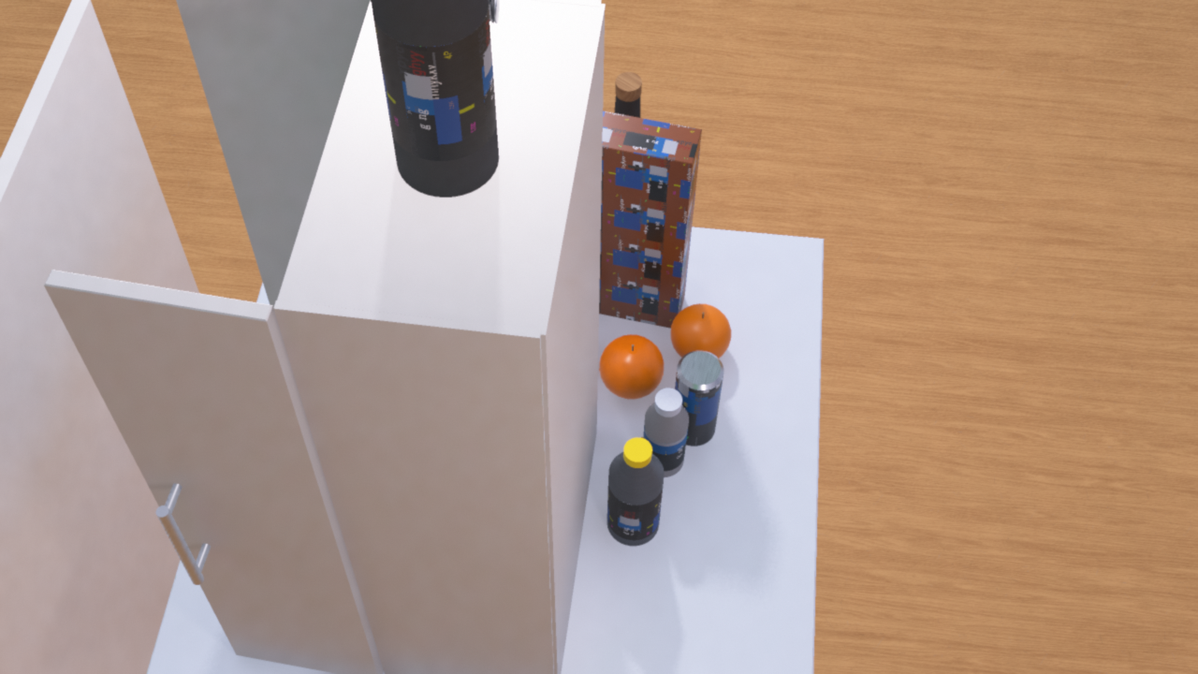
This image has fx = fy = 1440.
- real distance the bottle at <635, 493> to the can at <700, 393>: 0.15 m.
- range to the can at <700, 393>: 1.61 m.
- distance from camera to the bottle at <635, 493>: 1.54 m.
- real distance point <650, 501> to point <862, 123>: 1.55 m.
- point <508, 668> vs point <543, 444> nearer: Point <543, 444>.
